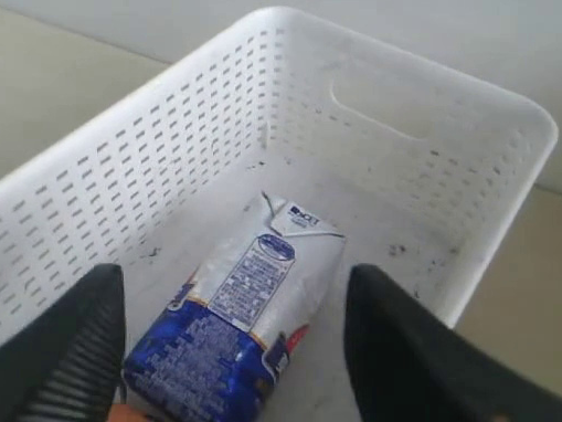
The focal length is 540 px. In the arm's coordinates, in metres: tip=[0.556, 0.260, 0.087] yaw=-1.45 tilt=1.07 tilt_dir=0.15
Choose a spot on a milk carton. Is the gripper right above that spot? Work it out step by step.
Milk carton: pixel (235, 325)
Where the gripper would land: (243, 411)
Offset right in the image ≈ -0.003 m
Offset up in the image ≈ 0.027 m
Image right, in the arm's axes = (cos(yaw), sin(yaw)) = (cos(-1.45), sin(-1.45)) = (0.121, -0.993)
Image up, in the arm's axes = (-sin(yaw), cos(yaw)) = (0.993, 0.121)
Move = offset right × image right + offset up × image up = -0.003 × (0.121, -0.993) + 0.027 × (0.993, 0.121) = (0.026, 0.006) m
Goal = tip + move = (0.556, 0.260) + (0.026, 0.006) = (0.582, 0.266) m
Length of the move = √(0.026² + 0.006²) = 0.027 m
Lined up (within 0.02 m)? 0.027 ≥ 0.02, so no
